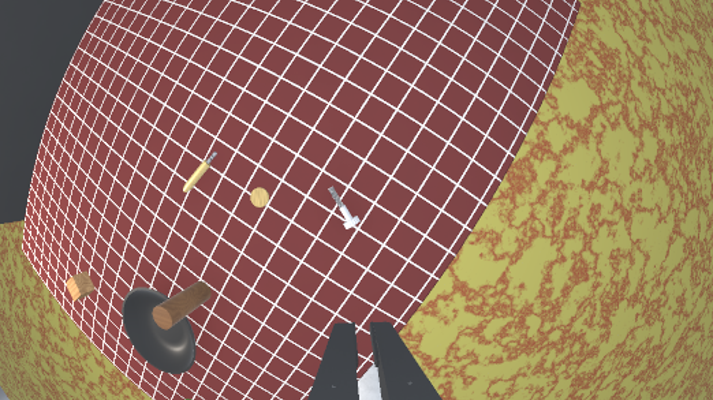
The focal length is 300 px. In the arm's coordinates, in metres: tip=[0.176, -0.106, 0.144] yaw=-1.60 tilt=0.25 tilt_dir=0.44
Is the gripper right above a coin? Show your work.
Coin: pixel (260, 197)
Where the gripper would land: (366, 240)
Gap right in the image ≈ -0.101 m
Gap up in the image ≈ 0.039 m
Image right, in the arm's axes = (cos(yaw), sin(yaw)) = (cos(-1.60), sin(-1.60)) = (-0.029, -1.000)
Image up, in the arm's axes = (-sin(yaw), cos(yaw)) = (1.000, -0.029)
Move = gap right × image right + gap up × image up = -0.101 × (-0.029, -1.000) + 0.039 × (1.000, -0.029) = (0.042, 0.100) m
Target = tip + move = (0.176, -0.106) + (0.042, 0.100) = (0.218, -0.006) m
Length of the move = √(0.042² + 0.100²) = 0.108 m
Lined up (within 0.02 m)? 0.108 ≥ 0.02, so no
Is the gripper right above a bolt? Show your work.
Bolt: pixel (344, 210)
Where the gripper would land: (366, 240)
Gap right in the image ≈ -0.020 m
Gap up in the image ≈ 0.027 m
Image right, in the arm's axes = (cos(yaw), sin(yaw)) = (cos(-1.60), sin(-1.60)) = (-0.029, -1.000)
Image up, in the arm's axes = (-sin(yaw), cos(yaw)) = (1.000, -0.029)
Move = gap right × image right + gap up × image up = -0.020 × (-0.029, -1.000) + 0.027 × (1.000, -0.029) = (0.028, 0.019) m
Target = tip + move = (0.176, -0.106) + (0.028, 0.019) = (0.204, -0.087) m
Length of the move = √(0.028² + 0.019²) = 0.034 m
Lined up (within 0.02 m)? 0.034 ≥ 0.02, so no
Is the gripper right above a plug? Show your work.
Plug: pixel (198, 174)
Where the gripper would land: (366, 240)
Gap right in the image ≈ -0.166 m
Gap up in the image ≈ 0.062 m
Image right, in the arm's axes = (cos(yaw), sin(yaw)) = (cos(-1.60), sin(-1.60)) = (-0.029, -1.000)
Image up, in the arm's axes = (-sin(yaw), cos(yaw)) = (1.000, -0.029)
Move = gap right × image right + gap up × image up = -0.166 × (-0.029, -1.000) + 0.062 × (1.000, -0.029) = (0.067, 0.164) m
Target = tip + move = (0.176, -0.106) + (0.067, 0.164) = (0.243, 0.058) m
Length of the move = √(0.067² + 0.164²) = 0.177 m
Lined up (within 0.02 m)? 0.177 ≥ 0.02, so no
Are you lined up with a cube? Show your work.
Cube: pixel (79, 286)
Where the gripper would land: (366, 240)
Gap right in the image ≈ -0.383 m
Gap up in the image ≈ -0.080 m
Image right, in the arm's axes = (cos(yaw), sin(yaw)) = (cos(-1.60), sin(-1.60)) = (-0.029, -1.000)
Image up, in the arm's axes = (-sin(yaw), cos(yaw)) = (1.000, -0.029)
Move = gap right × image right + gap up × image up = -0.383 × (-0.029, -1.000) + (-0.080) × (1.000, -0.029) = (-0.069, 0.385) m
Target = tip + move = (0.176, -0.106) + (-0.069, 0.385) = (0.107, 0.279) m
Length of the move = √((-0.069)² + 0.385²) = 0.391 m
Lined up (within 0.02 m)? 0.391 ≥ 0.02, so no
